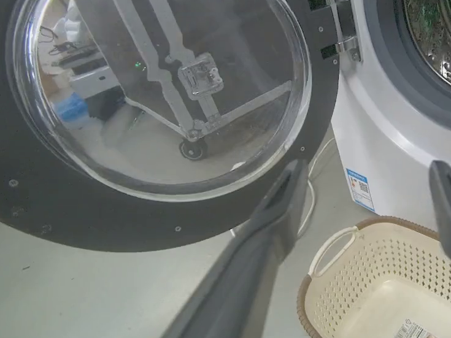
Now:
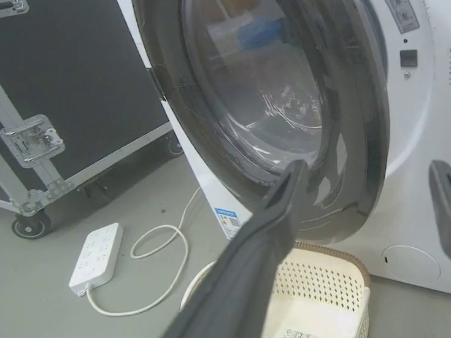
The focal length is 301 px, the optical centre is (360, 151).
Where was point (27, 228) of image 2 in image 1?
[190, 151]
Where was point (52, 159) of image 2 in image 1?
[213, 95]
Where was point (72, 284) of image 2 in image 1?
hidden
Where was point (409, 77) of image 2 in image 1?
out of view
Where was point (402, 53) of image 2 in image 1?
out of view
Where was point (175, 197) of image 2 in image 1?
hidden
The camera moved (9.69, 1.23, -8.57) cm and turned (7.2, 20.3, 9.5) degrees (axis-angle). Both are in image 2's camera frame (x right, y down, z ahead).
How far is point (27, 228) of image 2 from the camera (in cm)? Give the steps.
Match in image 1: (190, 151)
Lens distortion: too large to triangulate
Depth by eye ≈ 95.9 cm
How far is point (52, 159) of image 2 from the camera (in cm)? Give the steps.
Match in image 1: (213, 95)
Lens distortion: too large to triangulate
Depth by eye ≈ 89.7 cm
